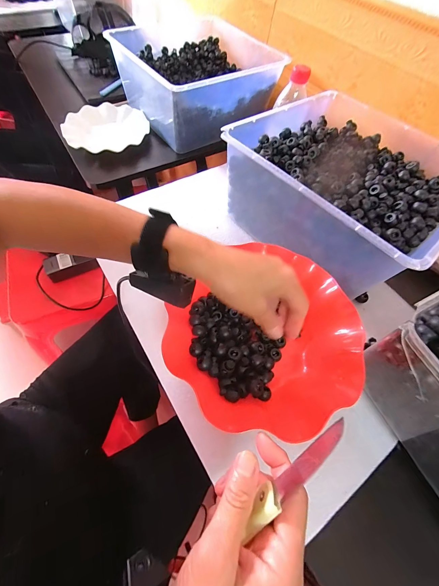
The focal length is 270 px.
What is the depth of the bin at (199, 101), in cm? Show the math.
Edge pixels: (115, 62), (289, 62)
Real size ≈ 41.9 cm
Size in the image = 289 - 115 = 174 px
Depth = focal length × real size / size in the image = 270 × 41.9 / 174 = 65.0 cm
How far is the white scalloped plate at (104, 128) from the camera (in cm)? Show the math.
Edge pixels: (60, 130), (150, 125)
Real size ≈ 20.6 cm
Size in the image = √((150 - 60)² + (130 - 125)²) = 90 px
Depth = focal length × real size / size in the image = 270 × 20.6 / 90 = 61.8 cm
